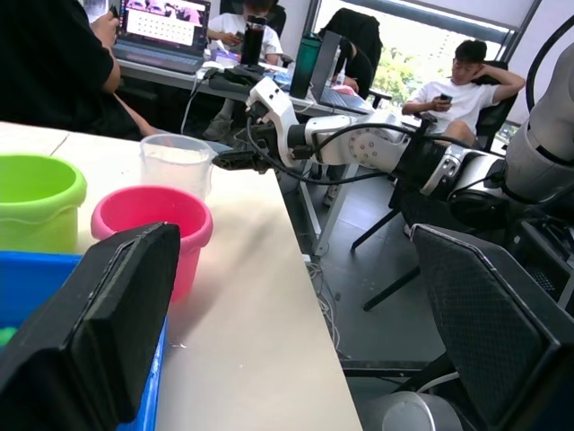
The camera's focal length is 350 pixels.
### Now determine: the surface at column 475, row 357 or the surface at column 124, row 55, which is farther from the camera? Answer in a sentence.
The surface at column 124, row 55 is further away.

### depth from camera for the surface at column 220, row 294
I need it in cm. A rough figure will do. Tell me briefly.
Looks like 39 cm.

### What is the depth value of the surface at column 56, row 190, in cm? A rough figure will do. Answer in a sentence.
I'd estimate 37 cm.

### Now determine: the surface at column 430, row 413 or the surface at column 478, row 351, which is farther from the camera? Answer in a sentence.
It's the surface at column 430, row 413.

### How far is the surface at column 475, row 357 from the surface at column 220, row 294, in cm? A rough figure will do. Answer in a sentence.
They're about 34 cm apart.

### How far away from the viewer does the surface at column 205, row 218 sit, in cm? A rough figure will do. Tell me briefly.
34 cm or so.

